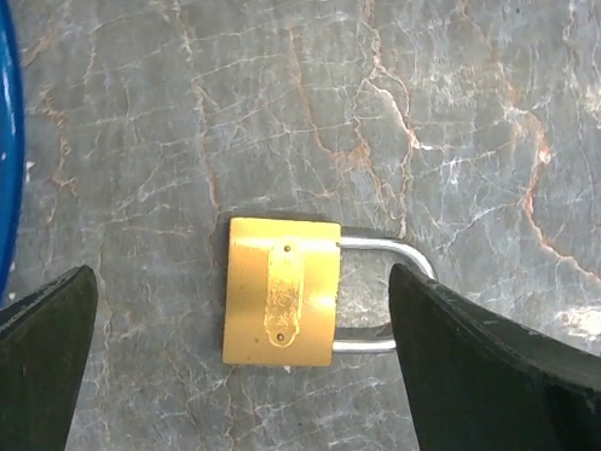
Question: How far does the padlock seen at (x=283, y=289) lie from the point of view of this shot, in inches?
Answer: 9.1 in

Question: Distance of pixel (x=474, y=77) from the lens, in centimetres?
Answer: 25.7 cm

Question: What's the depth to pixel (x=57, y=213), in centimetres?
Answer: 22.8 cm

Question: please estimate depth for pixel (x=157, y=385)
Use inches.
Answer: 9.6 in

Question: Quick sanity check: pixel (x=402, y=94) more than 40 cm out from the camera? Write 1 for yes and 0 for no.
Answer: 0

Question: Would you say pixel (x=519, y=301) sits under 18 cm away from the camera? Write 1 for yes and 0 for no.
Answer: 0

